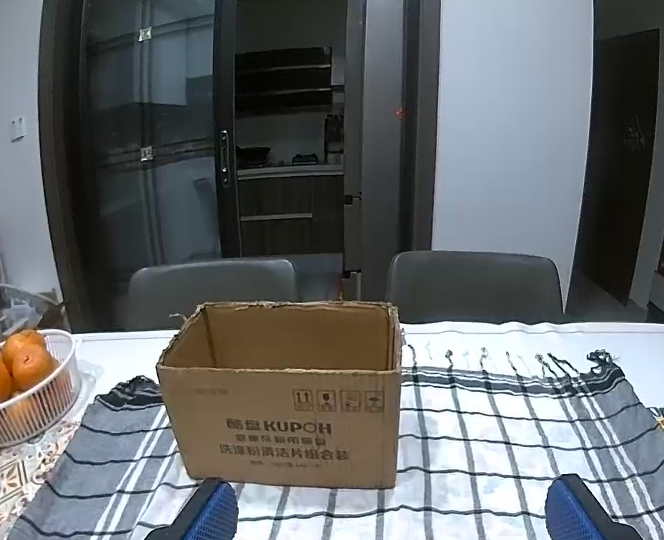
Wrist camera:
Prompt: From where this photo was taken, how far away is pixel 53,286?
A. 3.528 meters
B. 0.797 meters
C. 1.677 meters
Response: C.

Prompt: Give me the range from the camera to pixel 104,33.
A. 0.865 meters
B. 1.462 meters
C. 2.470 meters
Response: B.

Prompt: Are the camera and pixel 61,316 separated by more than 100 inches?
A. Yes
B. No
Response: B.

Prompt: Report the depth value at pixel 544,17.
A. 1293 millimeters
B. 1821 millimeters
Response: A.

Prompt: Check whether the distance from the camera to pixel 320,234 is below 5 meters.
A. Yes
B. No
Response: A.

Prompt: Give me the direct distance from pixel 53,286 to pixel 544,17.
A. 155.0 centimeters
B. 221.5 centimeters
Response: B.

